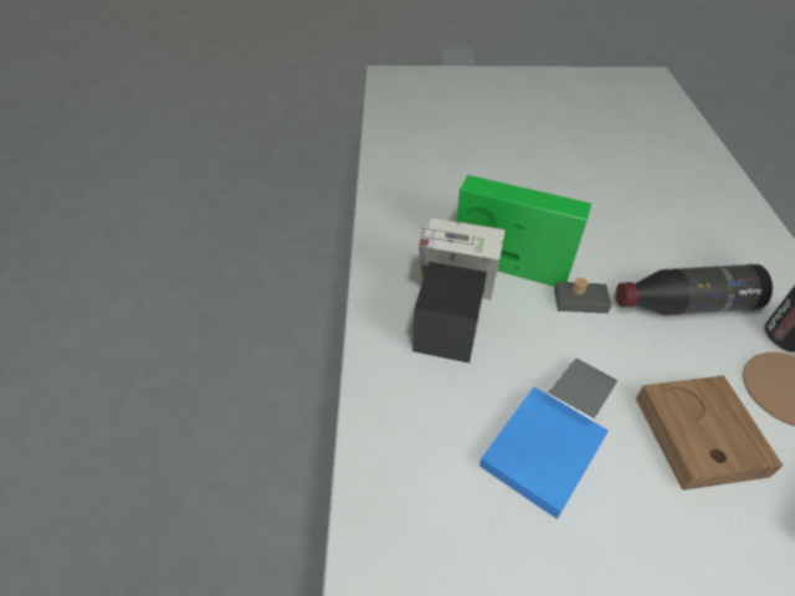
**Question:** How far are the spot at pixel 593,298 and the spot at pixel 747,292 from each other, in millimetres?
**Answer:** 170

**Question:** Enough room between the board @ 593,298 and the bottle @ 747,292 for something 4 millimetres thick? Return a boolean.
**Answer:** True

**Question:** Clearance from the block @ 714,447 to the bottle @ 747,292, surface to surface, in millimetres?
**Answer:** 92

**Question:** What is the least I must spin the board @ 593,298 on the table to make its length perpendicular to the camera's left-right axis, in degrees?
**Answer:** 87

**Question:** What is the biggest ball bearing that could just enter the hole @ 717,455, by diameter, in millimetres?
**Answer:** 15

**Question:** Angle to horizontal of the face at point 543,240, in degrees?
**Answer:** 90

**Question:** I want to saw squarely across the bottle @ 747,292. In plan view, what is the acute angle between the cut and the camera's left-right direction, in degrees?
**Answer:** 85

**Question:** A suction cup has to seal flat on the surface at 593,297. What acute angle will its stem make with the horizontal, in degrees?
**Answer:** 88

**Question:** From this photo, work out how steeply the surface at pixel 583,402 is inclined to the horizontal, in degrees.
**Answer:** 14

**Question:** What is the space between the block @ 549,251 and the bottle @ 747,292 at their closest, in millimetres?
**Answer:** 56

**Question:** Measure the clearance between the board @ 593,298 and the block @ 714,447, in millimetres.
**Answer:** 120

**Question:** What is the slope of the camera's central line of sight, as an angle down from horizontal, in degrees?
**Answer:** 47

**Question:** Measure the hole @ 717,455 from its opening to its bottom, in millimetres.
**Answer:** 16

